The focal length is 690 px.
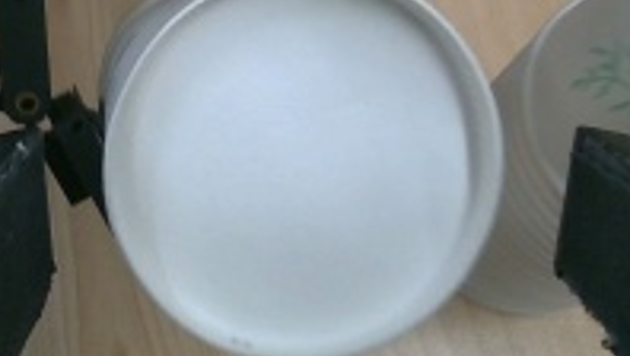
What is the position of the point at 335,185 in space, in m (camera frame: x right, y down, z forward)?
(0.003, 0.001, 0.099)

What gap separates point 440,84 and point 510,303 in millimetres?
157

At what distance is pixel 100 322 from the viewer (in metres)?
0.23

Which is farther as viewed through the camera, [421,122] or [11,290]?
[421,122]

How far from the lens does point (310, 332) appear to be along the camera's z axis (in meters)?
0.10

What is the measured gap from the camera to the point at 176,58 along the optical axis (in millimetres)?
91

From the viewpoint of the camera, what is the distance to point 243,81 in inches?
3.69

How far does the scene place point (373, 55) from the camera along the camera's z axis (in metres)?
0.10

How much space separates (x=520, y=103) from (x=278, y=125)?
9.4 centimetres

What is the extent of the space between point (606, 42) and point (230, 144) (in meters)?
0.09

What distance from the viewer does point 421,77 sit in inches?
3.91

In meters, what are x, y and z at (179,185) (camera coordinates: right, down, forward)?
(-0.019, 0.001, 0.094)

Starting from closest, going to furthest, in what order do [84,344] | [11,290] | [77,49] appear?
[11,290] → [84,344] → [77,49]

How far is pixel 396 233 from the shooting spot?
10.1cm

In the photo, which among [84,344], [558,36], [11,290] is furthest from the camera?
[84,344]

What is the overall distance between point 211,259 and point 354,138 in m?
0.03

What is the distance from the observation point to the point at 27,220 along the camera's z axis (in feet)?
0.27

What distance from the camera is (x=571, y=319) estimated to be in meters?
0.26

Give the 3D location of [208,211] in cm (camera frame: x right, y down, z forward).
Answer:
(-1.5, 0.4, 9.5)

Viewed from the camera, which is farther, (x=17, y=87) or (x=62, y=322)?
(x=62, y=322)

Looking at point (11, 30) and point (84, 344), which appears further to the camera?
point (84, 344)
